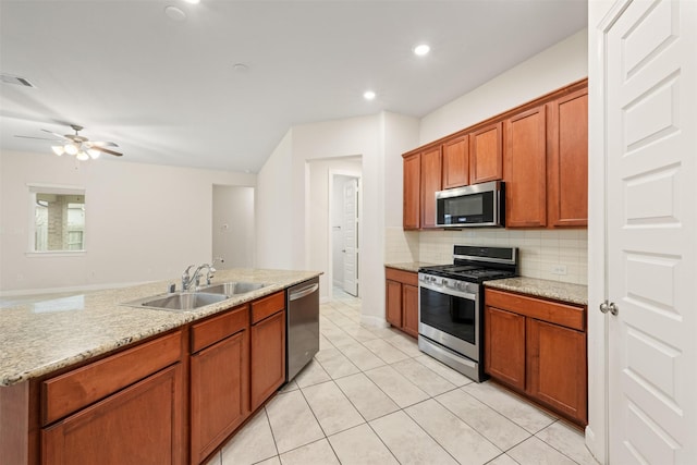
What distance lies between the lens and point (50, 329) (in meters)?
1.23

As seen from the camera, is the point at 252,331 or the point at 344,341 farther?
the point at 344,341

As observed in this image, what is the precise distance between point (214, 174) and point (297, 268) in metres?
4.79

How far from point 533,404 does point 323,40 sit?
3.37 metres

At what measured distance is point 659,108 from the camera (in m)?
1.19

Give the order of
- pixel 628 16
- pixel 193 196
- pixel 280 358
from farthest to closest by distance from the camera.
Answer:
pixel 193 196, pixel 280 358, pixel 628 16

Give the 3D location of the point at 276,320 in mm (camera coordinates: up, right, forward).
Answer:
(-677, -556, 2213)

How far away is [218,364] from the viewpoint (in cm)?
164

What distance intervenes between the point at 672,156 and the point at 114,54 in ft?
13.1

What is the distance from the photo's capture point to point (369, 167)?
13.4 feet

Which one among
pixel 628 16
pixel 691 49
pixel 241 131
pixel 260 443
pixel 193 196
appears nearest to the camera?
pixel 691 49

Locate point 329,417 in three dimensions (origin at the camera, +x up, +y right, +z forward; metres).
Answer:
(-1.30, -0.13, 2.02)

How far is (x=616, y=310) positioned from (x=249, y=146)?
18.8ft

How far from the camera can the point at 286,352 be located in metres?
2.36

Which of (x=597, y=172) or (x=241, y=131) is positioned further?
(x=241, y=131)

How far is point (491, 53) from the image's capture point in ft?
8.89

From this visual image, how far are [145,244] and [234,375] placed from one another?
21.7 feet

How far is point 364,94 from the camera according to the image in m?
3.50

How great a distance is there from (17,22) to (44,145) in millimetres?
4440

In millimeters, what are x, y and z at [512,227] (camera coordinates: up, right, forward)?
(49, 1480, 2602)

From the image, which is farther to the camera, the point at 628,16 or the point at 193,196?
the point at 193,196

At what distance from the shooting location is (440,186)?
3.38 m

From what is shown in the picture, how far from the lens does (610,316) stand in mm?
1532
